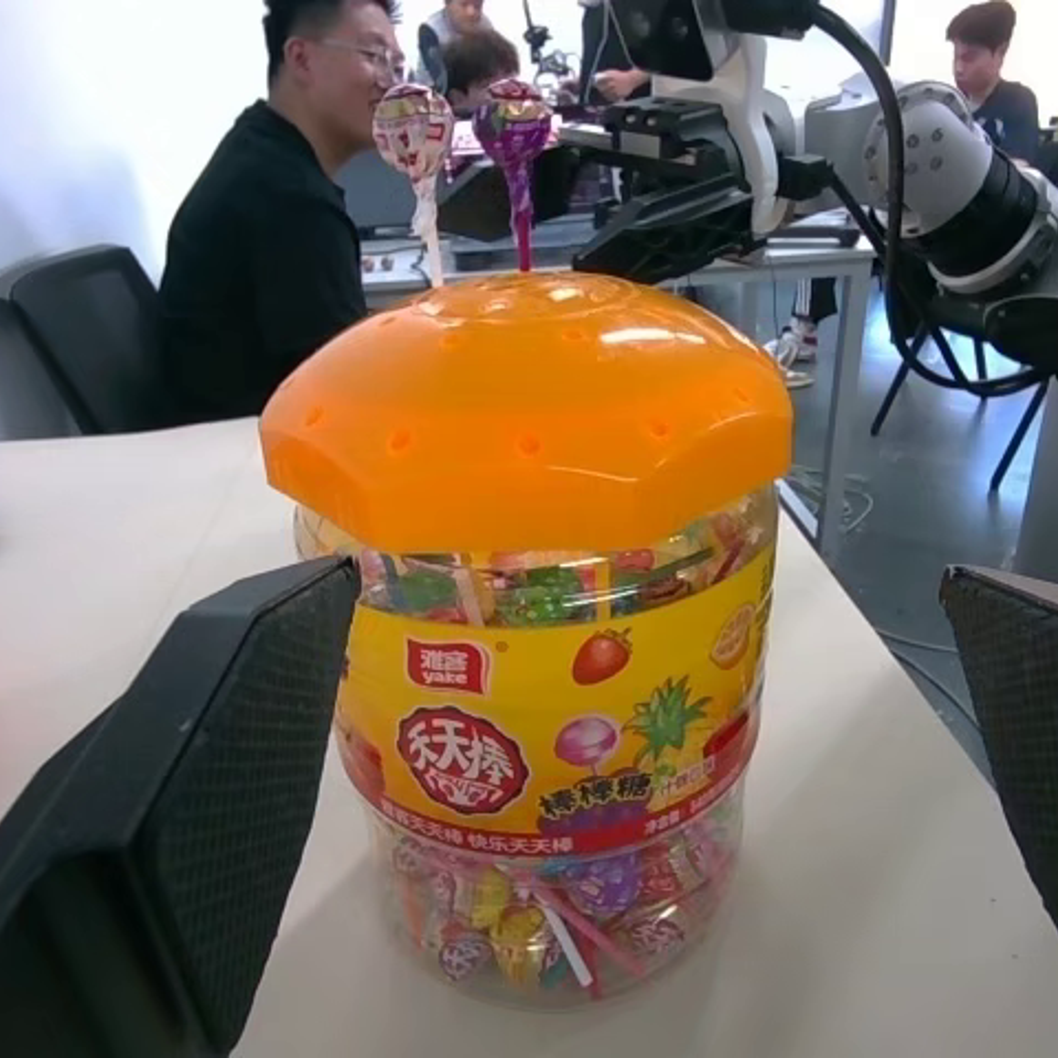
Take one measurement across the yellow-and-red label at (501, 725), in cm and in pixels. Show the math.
Actual span ≈ 11.4 cm
Edge pixels: (343, 749), (762, 688)
Apparent span = sqrt((762 - 343)^2 + (749 - 688)^2) = 423 px
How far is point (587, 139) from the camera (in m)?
0.332
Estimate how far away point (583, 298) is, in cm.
21.9
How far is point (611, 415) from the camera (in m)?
0.189
